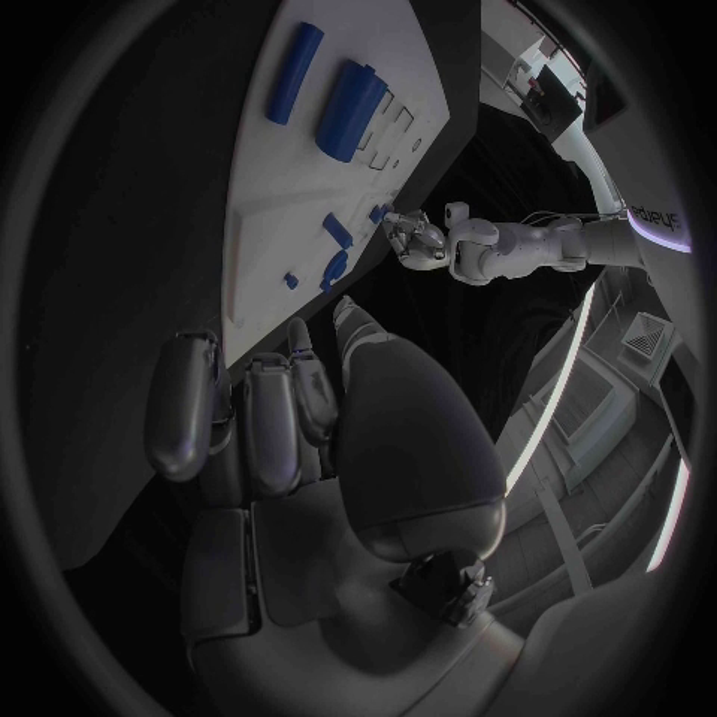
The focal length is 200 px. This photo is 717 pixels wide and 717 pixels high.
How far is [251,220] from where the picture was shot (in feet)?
0.39

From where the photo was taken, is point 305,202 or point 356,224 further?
point 356,224

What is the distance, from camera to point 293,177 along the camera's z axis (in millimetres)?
136

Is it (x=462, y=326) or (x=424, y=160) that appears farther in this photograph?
(x=462, y=326)

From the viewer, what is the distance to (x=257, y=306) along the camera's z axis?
211 millimetres

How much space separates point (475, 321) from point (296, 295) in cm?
91.3

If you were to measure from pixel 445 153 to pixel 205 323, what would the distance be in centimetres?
62.6

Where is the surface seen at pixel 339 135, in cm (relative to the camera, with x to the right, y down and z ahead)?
(-0.9, -12.4, 10.7)

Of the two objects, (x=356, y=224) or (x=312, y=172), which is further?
(x=356, y=224)

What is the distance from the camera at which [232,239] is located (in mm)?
123

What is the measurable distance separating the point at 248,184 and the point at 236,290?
0.247 ft

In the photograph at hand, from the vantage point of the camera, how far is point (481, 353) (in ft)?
3.09

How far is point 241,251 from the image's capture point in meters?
0.13

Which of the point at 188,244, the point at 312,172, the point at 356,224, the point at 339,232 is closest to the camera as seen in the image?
the point at 188,244

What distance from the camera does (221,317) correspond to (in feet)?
0.62

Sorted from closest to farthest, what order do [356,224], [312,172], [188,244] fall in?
[188,244] → [312,172] → [356,224]

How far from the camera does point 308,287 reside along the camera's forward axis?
1.118 feet

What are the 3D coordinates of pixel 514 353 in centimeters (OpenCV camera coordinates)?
(94.1, -2.1, 95.4)

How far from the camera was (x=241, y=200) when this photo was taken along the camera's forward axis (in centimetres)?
11.0

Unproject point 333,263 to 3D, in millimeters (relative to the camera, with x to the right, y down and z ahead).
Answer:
(-36, -137, 350)

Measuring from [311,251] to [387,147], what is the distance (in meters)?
0.14

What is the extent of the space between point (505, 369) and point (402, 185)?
3.474 feet

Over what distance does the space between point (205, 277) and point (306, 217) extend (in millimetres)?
104
